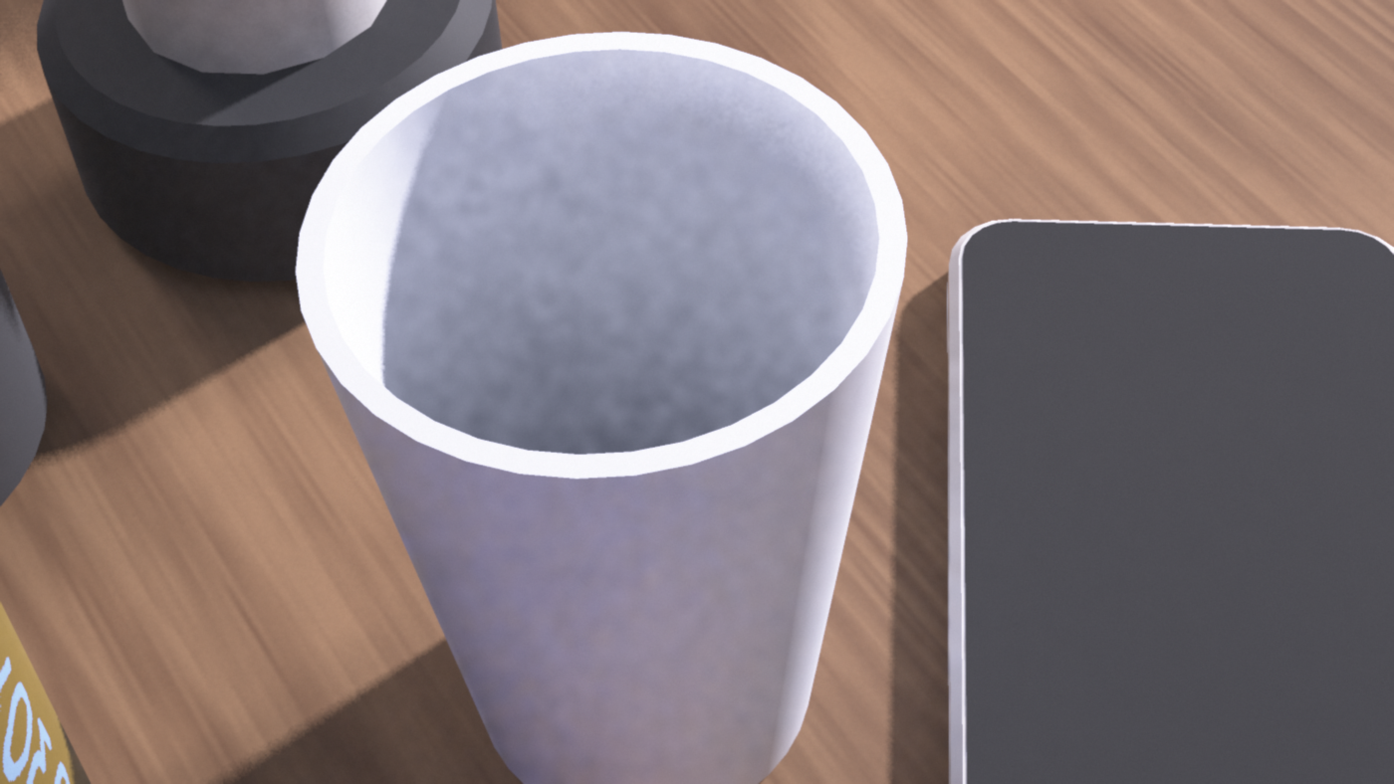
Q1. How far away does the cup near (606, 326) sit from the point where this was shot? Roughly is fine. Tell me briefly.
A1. 11 inches or so.

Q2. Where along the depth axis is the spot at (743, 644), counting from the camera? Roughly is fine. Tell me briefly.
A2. Somewhere near 10 inches.

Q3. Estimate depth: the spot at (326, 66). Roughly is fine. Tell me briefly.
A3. Its depth is about 14 inches.

